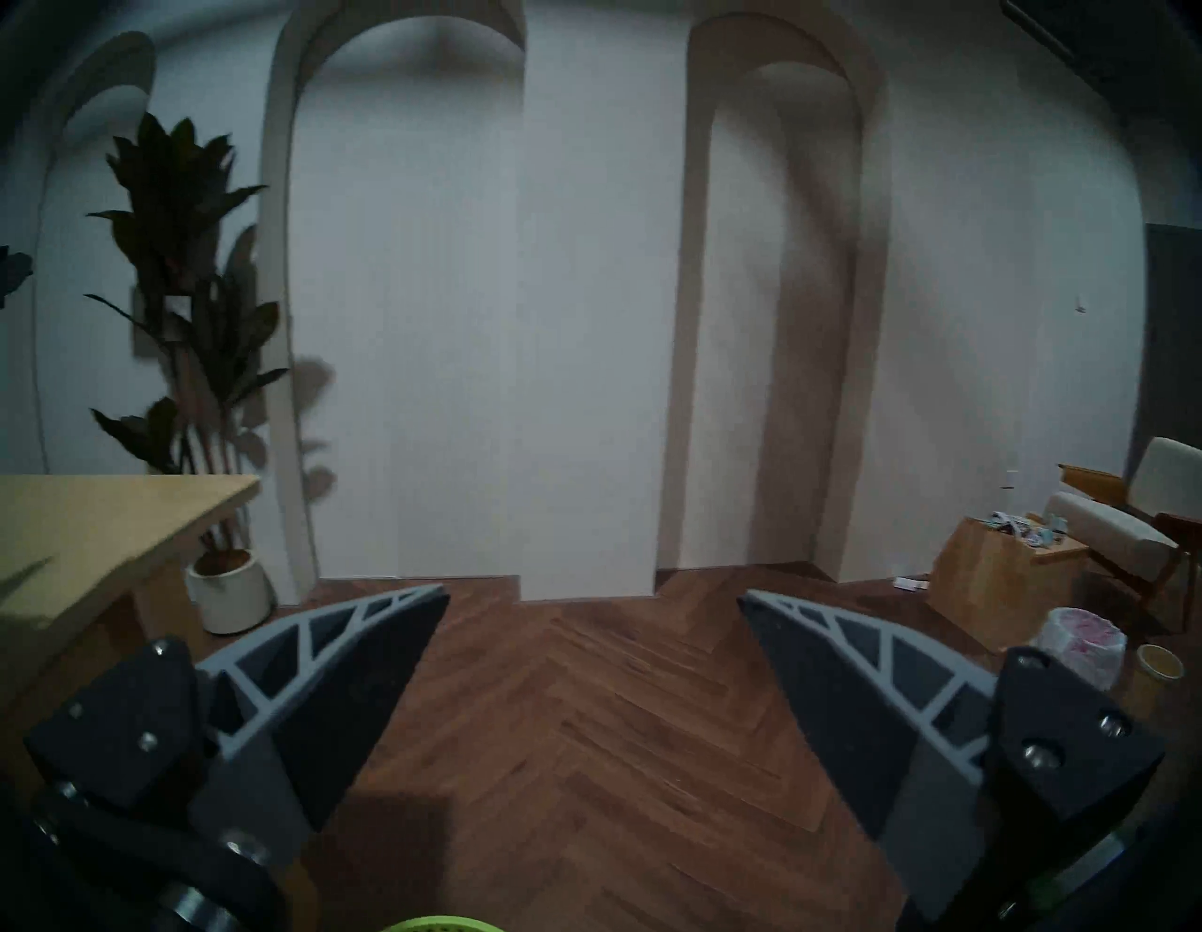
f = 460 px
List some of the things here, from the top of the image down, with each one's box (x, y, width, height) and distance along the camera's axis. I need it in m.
potted plant: [86, 114, 201, 520]; 1.170 m
wooden side table: [928, 518, 161, 135]; 1.297 m
white plant pot: [187, 552, 86, 83]; 1.285 m

